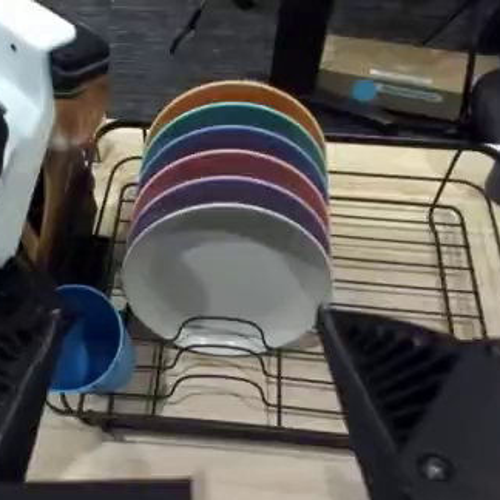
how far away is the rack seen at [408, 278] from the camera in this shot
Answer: 58.2 centimetres
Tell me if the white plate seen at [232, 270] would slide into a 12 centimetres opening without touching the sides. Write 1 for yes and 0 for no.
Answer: 0
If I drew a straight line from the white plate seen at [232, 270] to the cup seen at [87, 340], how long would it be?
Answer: 13.4 centimetres
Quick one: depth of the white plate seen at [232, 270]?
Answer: 48.0 centimetres
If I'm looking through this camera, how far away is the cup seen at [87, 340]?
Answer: 45.6 centimetres
